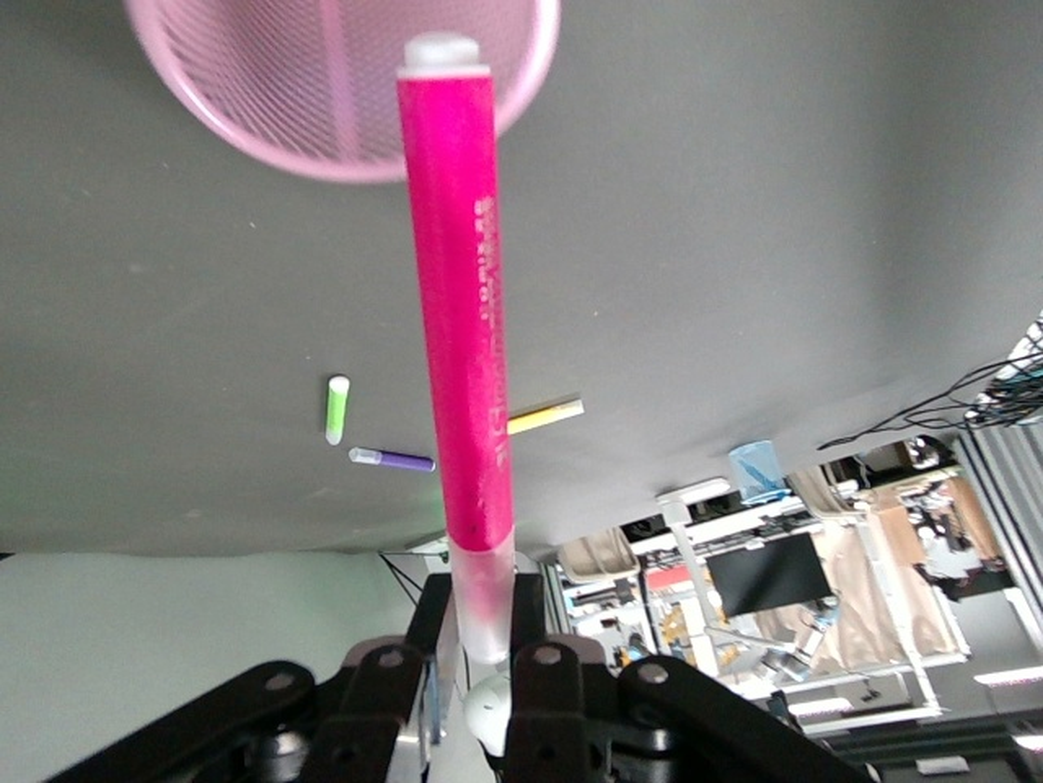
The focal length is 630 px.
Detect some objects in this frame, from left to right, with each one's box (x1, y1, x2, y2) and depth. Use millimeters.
- pink mesh basket: [125, 0, 561, 183]; 172 mm
- green marker: [326, 375, 350, 445]; 502 mm
- purple marker: [349, 447, 435, 471]; 675 mm
- yellow marker: [507, 398, 585, 436]; 694 mm
- light blue plastic cup: [728, 440, 790, 506]; 1169 mm

